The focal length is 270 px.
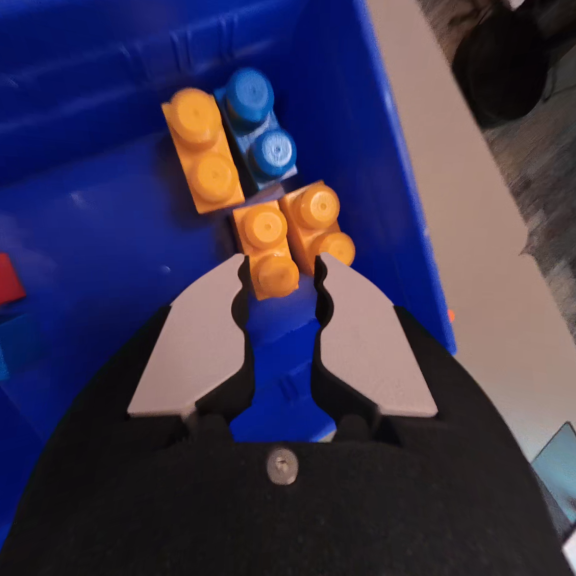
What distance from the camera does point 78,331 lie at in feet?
0.641

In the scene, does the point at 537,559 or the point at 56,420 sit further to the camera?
the point at 56,420

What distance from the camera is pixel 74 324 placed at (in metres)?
0.194

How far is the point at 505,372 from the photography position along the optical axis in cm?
34.9

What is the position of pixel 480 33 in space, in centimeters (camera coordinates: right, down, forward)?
(67.0, -89.4, 92.0)

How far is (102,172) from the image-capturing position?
0.181m

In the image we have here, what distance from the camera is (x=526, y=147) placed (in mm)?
1158

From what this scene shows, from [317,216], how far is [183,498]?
0.150 metres

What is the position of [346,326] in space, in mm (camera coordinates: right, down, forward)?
(18, 12, 86)

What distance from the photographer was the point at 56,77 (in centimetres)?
11.2

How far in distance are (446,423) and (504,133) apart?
1.515m

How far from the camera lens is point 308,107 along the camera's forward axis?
0.170 metres

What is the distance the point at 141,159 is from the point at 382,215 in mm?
169

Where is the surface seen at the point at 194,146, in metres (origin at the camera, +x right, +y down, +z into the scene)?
(-0.054, -0.082, 0.151)

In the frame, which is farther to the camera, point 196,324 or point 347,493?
point 196,324

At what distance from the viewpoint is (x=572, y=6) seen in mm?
1079

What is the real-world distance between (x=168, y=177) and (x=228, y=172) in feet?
0.234

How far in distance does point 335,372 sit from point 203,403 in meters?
0.034

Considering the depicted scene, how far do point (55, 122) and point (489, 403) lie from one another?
217mm

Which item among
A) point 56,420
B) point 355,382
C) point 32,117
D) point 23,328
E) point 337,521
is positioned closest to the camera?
point 337,521

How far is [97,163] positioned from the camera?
0.179 metres

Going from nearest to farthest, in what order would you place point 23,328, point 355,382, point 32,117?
point 355,382 → point 32,117 → point 23,328

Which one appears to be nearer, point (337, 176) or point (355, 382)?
point (355, 382)
